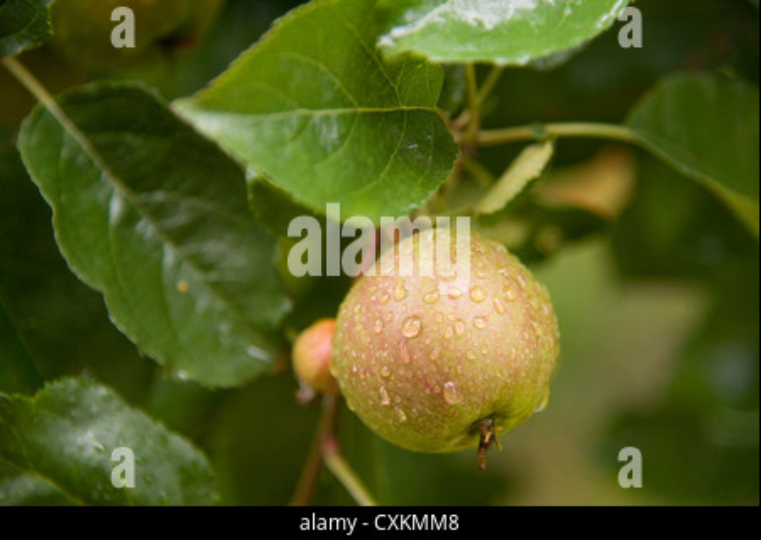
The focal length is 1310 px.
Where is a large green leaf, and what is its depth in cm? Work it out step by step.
Pixel: (158, 231)
Opposite edges: (63, 99), (259, 373)
Apparent span = sqrt((259 - 63)^2 + (373 - 99)^2) = 337 px
True span: about 7.7 cm
Distance = focal length * true span / apparent span = 1310 * 7.7 / 337 = 29.9 cm
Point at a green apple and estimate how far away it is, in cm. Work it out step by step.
Pixel: (445, 346)
Opposite edges: (340, 386), (550, 303)
Apparent span = sqrt((550 - 340)^2 + (386 - 303)^2) = 226 px
True span: about 4.4 cm
Distance = focal length * true span / apparent span = 1310 * 4.4 / 226 = 25.5 cm
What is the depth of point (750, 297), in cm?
41.1
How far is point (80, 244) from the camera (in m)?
0.283
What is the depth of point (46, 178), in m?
0.288
